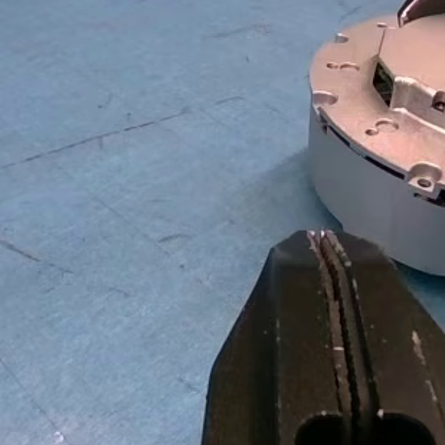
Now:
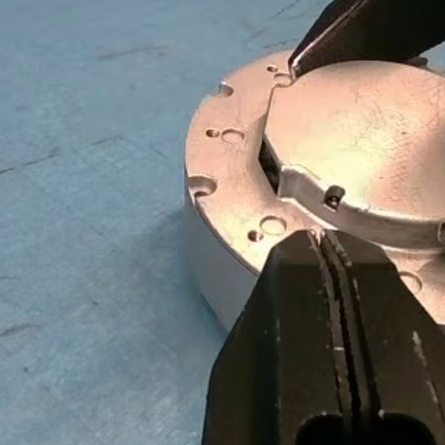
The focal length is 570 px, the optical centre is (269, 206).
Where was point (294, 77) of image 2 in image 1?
[403, 24]
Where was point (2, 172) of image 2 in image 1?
[145, 124]
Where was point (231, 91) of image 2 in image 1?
[346, 39]
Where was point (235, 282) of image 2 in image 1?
[358, 187]
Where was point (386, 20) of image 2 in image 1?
out of view
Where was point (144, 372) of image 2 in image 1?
hidden
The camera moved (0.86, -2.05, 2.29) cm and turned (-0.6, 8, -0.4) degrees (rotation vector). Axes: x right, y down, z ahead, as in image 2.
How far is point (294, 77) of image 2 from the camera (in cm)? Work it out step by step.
In image 1: (403, 24)
Lens distortion: small
With the camera's turn undone = (403, 24) rotated by (0.6, -8, 0.4) degrees = (323, 22)
Shift in y = 22 - 77 = -55 px
Pixels from centre = 22 - 206 = -184 px
Depth = (focal length · move down - pixels from centre · move ahead) / shift = (570 · (-2.05) - (-184) · 2.29) / (-55) = (-1168.5 - (-421.36)) / (-55) = -747.14 / (-55) = 13.6 cm
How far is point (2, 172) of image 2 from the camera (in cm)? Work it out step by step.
In image 1: (145, 124)
Lens distortion: small
With the camera's turn undone = (145, 124) rotated by (0.6, -8, 0.4) degrees = (59, 113)
Shift in y = 113 - 172 = -59 px
Pixels from centre = 113 - 206 = -93 px
Depth = (focal length · move down - pixels from centre · move ahead) / shift = (570 · (-2.05) - (-93) · 2.29) / (-59) = (-1168.5 - (-212.97)) / (-59) = -955.53 / (-59) = 16.2 cm
